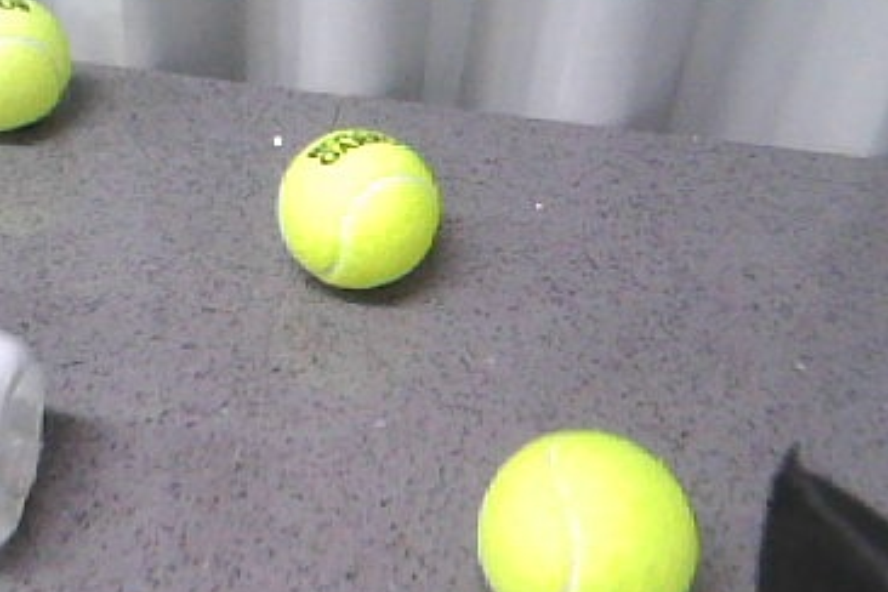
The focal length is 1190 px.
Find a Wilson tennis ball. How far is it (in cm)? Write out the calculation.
Pixel: (585, 527)
Edge pixels: (479, 541), (697, 541)
Apparent size = 697 - 479 = 218 px
True size ≈ 6.6 cm
Depth = focal length · true size / apparent size = 1190 · 6.6 / 218 = 36.0 cm
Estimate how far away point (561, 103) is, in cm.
64.7
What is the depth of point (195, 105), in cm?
63.1
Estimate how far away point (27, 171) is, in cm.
57.6
